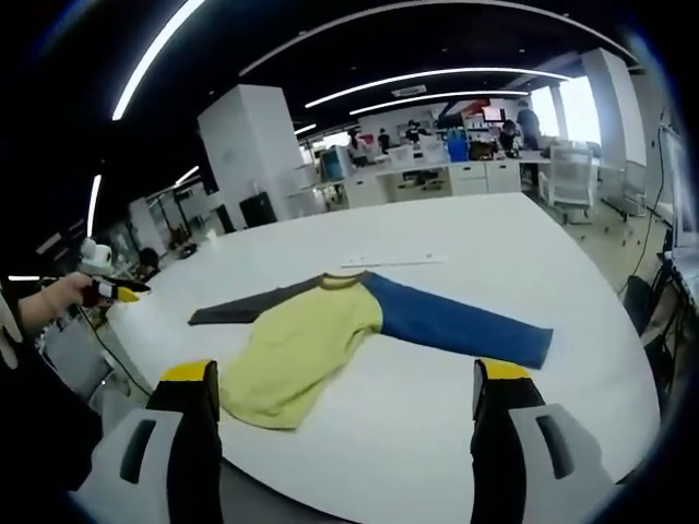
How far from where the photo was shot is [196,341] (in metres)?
0.527

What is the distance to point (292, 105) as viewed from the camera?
13.991 ft

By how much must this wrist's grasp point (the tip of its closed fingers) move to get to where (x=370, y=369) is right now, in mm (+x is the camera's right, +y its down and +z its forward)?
(31, 118, 219)

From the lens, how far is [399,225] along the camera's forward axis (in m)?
0.861

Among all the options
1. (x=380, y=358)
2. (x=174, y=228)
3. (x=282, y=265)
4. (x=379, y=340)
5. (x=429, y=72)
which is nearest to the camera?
(x=380, y=358)

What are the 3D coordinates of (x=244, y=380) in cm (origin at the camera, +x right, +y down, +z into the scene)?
(-18.3, 21.4, 35.4)

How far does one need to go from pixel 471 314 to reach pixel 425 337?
102 mm

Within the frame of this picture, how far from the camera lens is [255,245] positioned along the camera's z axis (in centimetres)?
117.4

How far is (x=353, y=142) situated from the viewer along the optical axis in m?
4.593

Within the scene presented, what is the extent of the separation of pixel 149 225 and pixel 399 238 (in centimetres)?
690.8

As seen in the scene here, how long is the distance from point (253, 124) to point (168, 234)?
483.9 centimetres

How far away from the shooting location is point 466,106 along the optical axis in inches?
179.04

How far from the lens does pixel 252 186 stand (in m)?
2.920

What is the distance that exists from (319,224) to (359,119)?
6.177 metres

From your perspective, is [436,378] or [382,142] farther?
[382,142]

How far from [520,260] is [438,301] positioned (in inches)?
10.43

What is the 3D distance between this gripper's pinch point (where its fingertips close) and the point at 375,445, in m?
0.207

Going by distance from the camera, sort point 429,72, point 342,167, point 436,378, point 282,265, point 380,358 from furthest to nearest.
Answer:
point 429,72 → point 342,167 → point 282,265 → point 380,358 → point 436,378

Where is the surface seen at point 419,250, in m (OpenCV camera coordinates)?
(0.219, -0.036, 0.648)

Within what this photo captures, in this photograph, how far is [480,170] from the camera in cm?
189.5

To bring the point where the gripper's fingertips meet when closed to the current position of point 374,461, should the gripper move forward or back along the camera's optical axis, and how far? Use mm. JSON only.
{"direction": "forward", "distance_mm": 79}

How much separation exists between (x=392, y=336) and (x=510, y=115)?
6.417 metres

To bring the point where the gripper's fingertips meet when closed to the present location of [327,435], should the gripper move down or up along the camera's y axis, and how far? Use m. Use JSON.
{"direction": "down", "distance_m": 0.184}

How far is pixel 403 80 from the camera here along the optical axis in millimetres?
4239

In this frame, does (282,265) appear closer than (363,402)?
No

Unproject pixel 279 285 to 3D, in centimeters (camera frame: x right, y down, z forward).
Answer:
(-20.2, 6.9, 69.1)

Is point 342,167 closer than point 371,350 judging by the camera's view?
No
